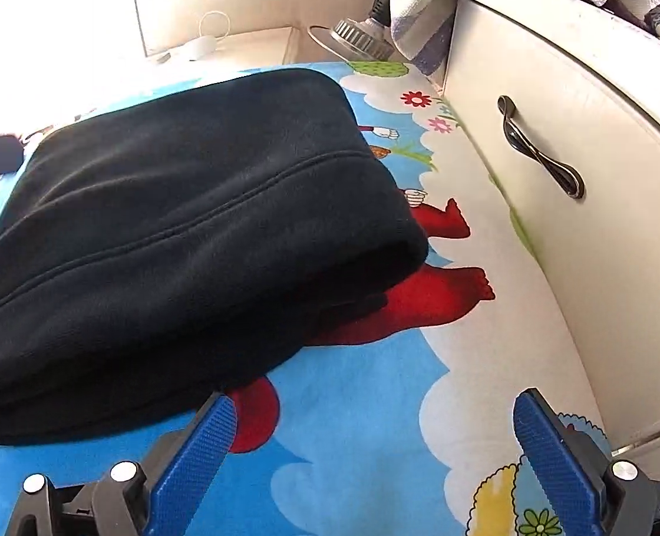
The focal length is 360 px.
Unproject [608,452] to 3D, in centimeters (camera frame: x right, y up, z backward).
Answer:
(15.7, -10.4, -14.3)

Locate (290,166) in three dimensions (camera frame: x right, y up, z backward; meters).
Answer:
(-0.019, 0.047, -0.167)

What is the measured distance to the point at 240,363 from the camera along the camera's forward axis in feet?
0.558

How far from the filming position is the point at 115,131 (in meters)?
0.234

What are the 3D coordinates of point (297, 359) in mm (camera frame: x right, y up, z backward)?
(-18, -49, -193)

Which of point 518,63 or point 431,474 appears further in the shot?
point 518,63

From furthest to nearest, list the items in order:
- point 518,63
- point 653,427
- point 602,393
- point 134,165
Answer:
point 518,63 → point 134,165 → point 602,393 → point 653,427

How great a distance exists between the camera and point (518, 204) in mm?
259

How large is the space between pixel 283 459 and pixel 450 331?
4.57 inches

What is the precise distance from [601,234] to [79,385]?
0.961ft

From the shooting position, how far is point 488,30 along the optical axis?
25.6 cm

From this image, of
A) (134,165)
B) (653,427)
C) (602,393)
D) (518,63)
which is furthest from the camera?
(518,63)

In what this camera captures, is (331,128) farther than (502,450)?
Yes

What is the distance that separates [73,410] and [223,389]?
9.2 centimetres

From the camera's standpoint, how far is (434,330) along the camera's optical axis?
20.0 cm

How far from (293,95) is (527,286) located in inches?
8.16

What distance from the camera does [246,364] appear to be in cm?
17.3

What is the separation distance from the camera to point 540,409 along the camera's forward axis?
0.085 m

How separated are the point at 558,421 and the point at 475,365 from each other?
110mm

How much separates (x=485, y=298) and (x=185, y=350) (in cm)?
17.4

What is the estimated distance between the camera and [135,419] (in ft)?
0.539

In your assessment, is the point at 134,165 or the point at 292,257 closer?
the point at 292,257

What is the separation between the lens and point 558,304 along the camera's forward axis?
0.209 m
